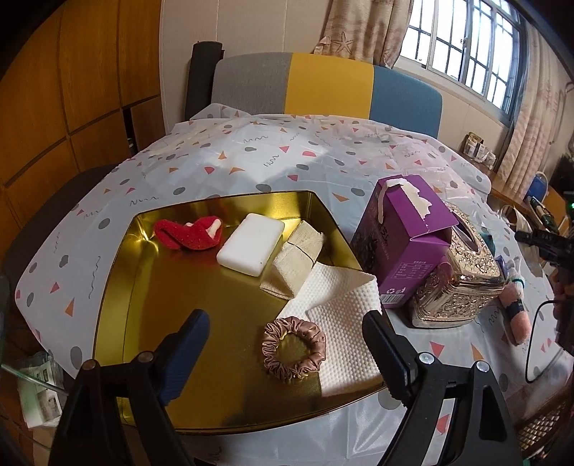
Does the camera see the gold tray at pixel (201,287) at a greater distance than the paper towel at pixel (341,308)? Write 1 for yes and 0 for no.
1

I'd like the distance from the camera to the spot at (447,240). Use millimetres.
173 millimetres

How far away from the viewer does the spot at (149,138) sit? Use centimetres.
105.4 centimetres

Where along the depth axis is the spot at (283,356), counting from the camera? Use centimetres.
19.9 centimetres

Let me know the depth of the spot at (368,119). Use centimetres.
81.2 centimetres

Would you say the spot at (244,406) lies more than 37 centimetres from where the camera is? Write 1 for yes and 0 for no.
0

